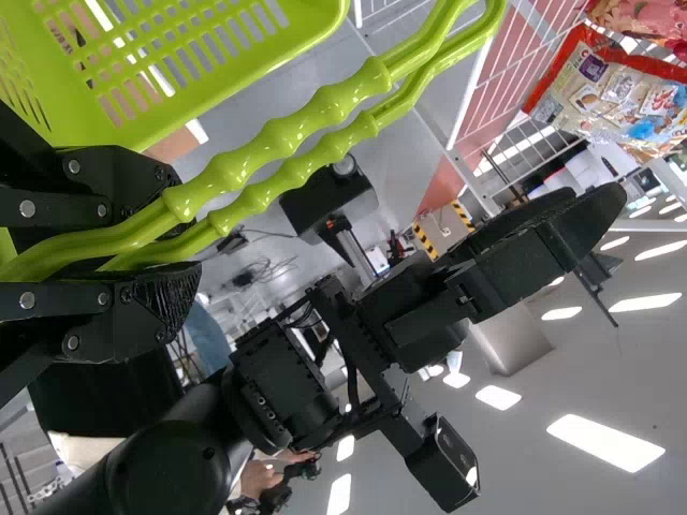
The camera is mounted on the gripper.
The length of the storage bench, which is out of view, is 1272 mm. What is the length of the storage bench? 1272 mm
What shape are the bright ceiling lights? They are mostly rectangular panels.
At what distance from the camera does the basket handles at <279, 135> appear? Answer in centimeters. 13.2
Taking 20 cm as the threshold, is the point at <306, 26> beyond it from the camera? Answer yes or no. Yes
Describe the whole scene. A black gripper in the foreground is holding the bright green handles of a plastic basket, with another black robot arm nearby. The view is tilted, showing a grey room with bright ceiling lights, and white wire racks. Colourful packages sit in the upper right corner, and a person's hands are partly visible near the bottom.
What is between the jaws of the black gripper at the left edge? The green basket handles
